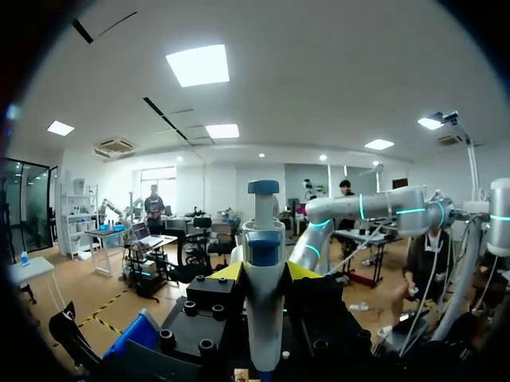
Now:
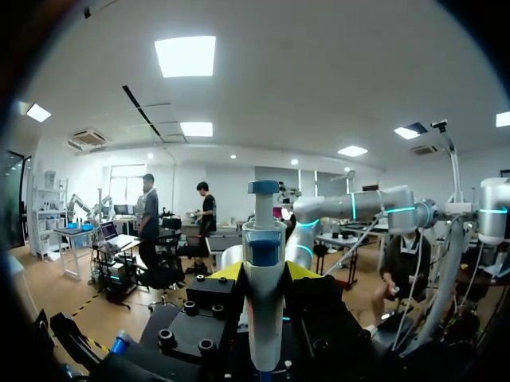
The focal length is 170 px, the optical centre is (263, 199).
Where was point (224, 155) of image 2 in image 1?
[252, 154]
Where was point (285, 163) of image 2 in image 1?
[314, 159]
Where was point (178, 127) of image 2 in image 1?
[204, 131]
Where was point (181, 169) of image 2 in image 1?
[211, 169]
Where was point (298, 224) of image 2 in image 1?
[310, 224]
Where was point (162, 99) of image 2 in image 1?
[184, 106]
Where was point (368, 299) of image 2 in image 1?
[388, 299]
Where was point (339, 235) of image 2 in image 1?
[366, 232]
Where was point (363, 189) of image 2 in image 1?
[393, 182]
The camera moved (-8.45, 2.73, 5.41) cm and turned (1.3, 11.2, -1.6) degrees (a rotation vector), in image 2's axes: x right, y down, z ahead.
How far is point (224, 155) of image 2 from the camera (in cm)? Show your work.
Same point in image 1: (252, 154)
Lens distortion: small
Corrected for the turn = (252, 154) rotated by (-1.3, -11.2, 1.6) degrees = (219, 156)
Disparity in x = 219 - 224 = -5 px, too small to triangulate
Depth by eye: about 431.7 cm
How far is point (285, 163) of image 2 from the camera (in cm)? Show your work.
Same point in image 1: (314, 159)
Lens distortion: small
Corrected for the turn = (314, 159) rotated by (-1.3, -11.2, 1.6) degrees = (280, 165)
Disparity in x = 280 - 285 = -5 px, too small to triangulate
Depth by eye: about 524.9 cm
